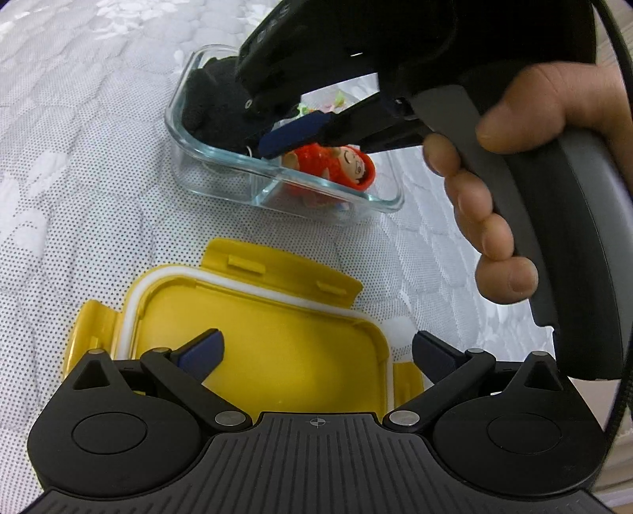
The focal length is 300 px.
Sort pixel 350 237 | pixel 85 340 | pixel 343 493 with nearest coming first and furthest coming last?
pixel 343 493 < pixel 85 340 < pixel 350 237

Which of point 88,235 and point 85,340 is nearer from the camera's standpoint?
point 85,340

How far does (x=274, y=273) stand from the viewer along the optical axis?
186 millimetres

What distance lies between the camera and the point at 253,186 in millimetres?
217

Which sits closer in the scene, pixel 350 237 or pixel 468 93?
pixel 468 93

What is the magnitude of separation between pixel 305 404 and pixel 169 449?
13.4cm

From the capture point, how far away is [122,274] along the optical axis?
0.141 meters

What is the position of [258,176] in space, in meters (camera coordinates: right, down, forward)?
(-0.044, -0.063, 0.212)

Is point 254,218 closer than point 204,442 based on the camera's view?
No

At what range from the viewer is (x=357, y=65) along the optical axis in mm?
96

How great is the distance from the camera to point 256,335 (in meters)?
0.172

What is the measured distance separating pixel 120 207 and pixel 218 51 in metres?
0.148

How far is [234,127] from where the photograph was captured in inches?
7.03

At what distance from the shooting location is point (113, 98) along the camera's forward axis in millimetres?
173

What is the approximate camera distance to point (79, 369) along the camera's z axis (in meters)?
0.068

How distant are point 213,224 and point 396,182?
15.3 cm

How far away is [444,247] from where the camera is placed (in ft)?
1.136

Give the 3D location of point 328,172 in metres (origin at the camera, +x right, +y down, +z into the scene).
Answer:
(0.009, -0.066, 0.212)

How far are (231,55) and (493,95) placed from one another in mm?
211

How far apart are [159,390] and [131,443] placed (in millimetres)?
32

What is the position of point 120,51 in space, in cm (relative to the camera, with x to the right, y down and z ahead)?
(-19.8, -21.2, 19.0)

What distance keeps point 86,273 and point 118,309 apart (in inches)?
1.14

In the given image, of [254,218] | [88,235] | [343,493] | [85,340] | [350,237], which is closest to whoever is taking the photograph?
[343,493]
